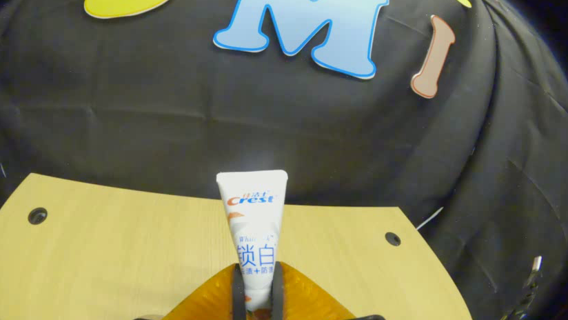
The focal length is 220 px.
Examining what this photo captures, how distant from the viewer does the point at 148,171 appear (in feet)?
1.740

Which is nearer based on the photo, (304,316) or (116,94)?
(304,316)

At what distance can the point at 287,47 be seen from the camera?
449 mm

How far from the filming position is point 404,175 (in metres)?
0.747

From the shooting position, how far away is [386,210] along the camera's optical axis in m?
0.691

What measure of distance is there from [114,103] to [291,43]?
1.546 ft

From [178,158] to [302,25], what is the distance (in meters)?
0.502

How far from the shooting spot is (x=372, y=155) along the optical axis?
25.90 inches

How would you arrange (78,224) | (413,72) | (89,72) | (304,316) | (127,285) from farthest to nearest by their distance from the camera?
(413,72), (89,72), (78,224), (127,285), (304,316)

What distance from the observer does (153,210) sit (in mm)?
422

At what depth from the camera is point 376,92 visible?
548mm

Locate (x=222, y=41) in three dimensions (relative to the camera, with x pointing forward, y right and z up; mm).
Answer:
(421, -130, 315)

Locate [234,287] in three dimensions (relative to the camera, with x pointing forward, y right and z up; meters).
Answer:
(0.100, -0.025, -0.081)

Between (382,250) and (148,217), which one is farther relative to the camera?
(382,250)

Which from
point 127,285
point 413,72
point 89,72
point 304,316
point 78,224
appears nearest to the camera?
point 304,316

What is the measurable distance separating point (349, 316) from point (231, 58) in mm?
531

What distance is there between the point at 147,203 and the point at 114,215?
0.294 ft

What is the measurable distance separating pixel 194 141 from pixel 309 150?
31.2cm

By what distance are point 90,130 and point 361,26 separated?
0.798 m

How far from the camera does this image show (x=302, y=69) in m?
0.484

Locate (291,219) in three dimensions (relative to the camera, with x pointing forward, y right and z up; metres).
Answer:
(0.530, 0.021, -0.169)

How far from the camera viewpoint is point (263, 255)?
0.109 metres

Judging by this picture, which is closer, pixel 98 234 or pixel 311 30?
pixel 98 234
